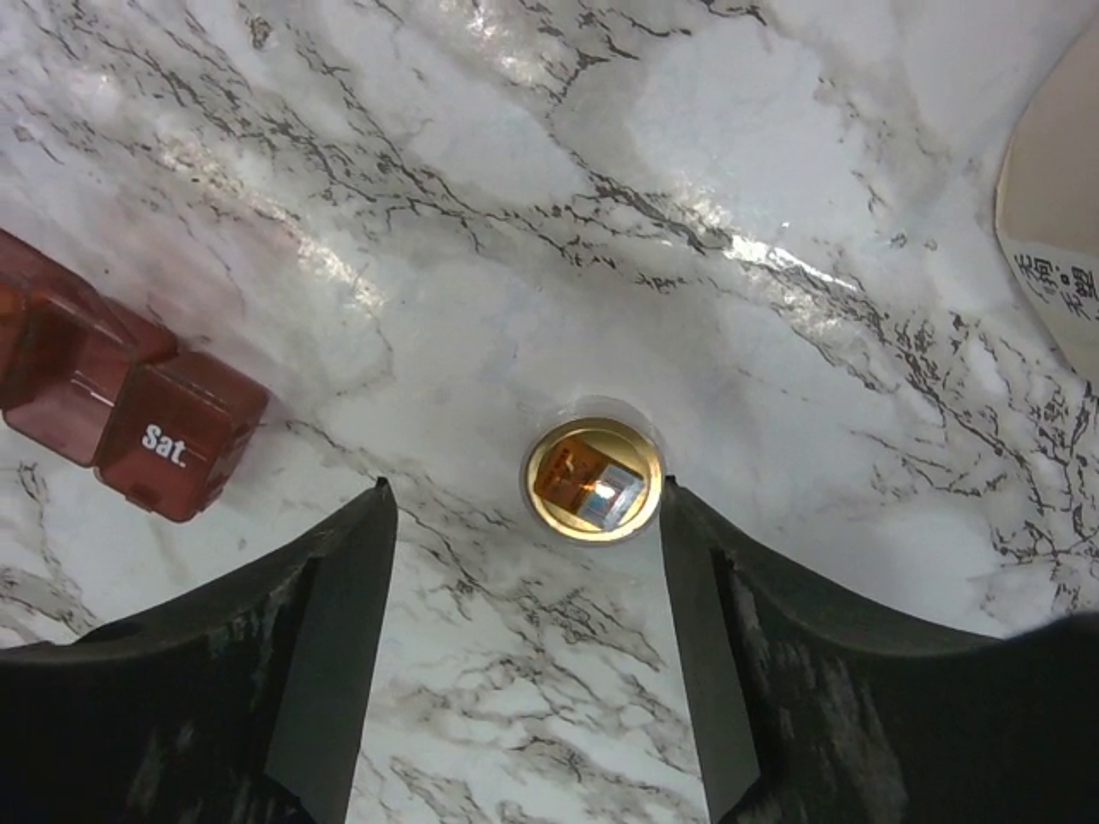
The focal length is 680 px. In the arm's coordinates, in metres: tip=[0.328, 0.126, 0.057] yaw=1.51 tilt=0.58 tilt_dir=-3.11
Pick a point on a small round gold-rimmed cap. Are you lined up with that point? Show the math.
Small round gold-rimmed cap: pixel (593, 479)
Where the gripper would land: (537, 457)
Gap right in the image: about 0.015 m
Gap up in the image: about -0.006 m
Image right, in the arm's axes = (cos(yaw), sin(yaw)) = (cos(1.51), sin(1.51)) = (0.061, 0.998)
Image up, in the arm's axes = (-sin(yaw), cos(yaw)) = (-0.998, 0.061)
Move = gap right * image right + gap up * image up = 0.015 * (0.061, 0.998) + (-0.006) * (-0.998, 0.061) = (0.007, 0.015) m
Target = tip + move = (0.328, 0.126) + (0.007, 0.015) = (0.335, 0.141) m
Length of the move = sqrt(0.007^2 + 0.015^2) = 0.017 m
Lined up (within 0.02 m)? 0.017 < 0.02, so yes
